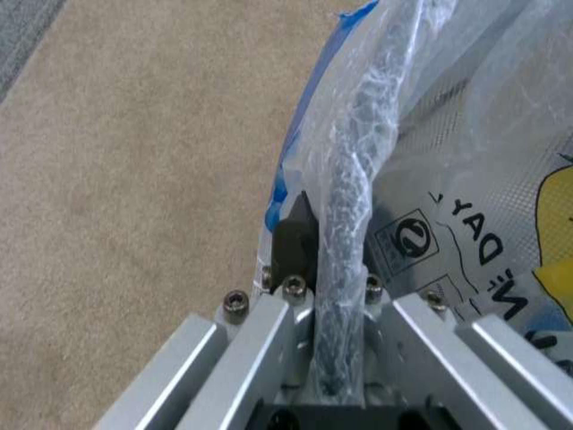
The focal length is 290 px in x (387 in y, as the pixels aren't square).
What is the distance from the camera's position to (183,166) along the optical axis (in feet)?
1.407

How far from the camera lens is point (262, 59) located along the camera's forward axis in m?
0.495

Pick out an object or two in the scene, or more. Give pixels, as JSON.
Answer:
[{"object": "trash bin", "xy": [353, 179]}]

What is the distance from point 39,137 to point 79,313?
233 millimetres

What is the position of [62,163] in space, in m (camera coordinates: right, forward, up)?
(-0.334, 0.428, 0.058)

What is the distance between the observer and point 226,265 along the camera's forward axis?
0.395m

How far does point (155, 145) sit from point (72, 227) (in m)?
0.141

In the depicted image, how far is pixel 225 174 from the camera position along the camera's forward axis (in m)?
0.430

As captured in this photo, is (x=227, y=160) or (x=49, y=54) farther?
(x=49, y=54)

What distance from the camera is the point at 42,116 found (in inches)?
17.97

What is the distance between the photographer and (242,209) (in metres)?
0.418

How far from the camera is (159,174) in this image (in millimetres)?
424

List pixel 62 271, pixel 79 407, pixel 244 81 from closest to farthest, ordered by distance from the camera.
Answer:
pixel 79 407, pixel 62 271, pixel 244 81

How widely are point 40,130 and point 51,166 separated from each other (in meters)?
0.060

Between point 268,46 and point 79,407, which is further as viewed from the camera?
point 268,46

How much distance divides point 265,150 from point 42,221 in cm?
32.4

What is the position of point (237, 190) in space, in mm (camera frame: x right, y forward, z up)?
(-71, 425, 28)

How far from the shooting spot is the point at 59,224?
1.314 ft
